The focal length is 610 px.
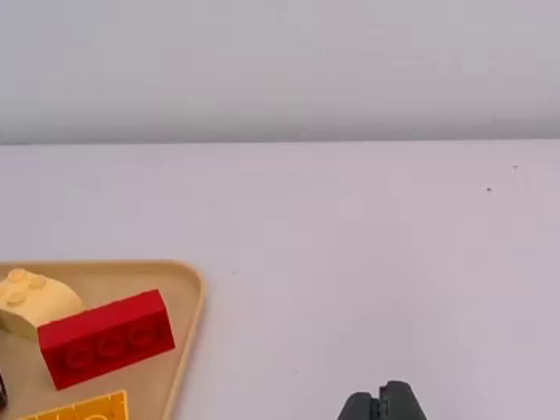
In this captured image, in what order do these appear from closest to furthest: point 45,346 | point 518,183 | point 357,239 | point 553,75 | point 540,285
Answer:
point 45,346
point 540,285
point 357,239
point 518,183
point 553,75

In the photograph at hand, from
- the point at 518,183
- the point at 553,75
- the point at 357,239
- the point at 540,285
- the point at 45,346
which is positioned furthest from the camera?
the point at 553,75

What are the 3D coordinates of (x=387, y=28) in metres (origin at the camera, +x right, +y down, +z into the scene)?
(0.095, -0.160, 0.525)

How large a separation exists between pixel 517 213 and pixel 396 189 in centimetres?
9.8

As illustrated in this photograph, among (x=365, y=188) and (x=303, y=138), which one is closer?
(x=365, y=188)

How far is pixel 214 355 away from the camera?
0.357m

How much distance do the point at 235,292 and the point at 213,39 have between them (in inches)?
9.93

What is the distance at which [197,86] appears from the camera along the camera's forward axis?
57.4 centimetres

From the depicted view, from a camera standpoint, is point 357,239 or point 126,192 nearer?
point 357,239

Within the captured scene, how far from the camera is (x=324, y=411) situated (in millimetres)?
317

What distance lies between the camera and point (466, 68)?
0.536 meters

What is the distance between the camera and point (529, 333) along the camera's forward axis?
13.55 inches

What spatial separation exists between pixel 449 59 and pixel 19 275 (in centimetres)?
38.2

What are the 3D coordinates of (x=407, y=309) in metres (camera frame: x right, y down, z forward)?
(0.080, 0.062, 0.372)

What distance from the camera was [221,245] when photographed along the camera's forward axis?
44.2 cm

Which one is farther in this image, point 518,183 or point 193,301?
point 518,183

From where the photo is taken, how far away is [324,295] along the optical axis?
38.9 cm

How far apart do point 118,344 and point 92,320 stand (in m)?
0.019

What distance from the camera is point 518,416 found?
300 mm

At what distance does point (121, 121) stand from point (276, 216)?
0.716 feet

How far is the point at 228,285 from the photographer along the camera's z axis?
1.331 ft

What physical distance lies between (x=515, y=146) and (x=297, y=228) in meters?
0.227

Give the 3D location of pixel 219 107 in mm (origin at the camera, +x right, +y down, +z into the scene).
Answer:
(-55, -96, 584)
